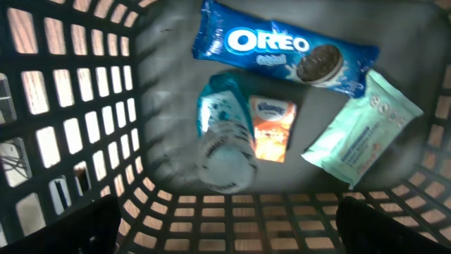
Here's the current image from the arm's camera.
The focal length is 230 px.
- In the robot's wrist image, does the tool tip move up or down to aim at the blue Oreo pack?
- Up
- Relative to the TCP, is the pale green packet off to the right?
- Yep
- Looking at the gripper, is the blue Oreo pack off to its left or its right?
- Right
- Please estimate how far the pale green packet lies ahead of the gripper tips along its pointing axis. Measure in centimetres.
- 17 cm
- Would the hand remain short of the blue Oreo pack following a 50 cm forward move along its axis?
- Nope
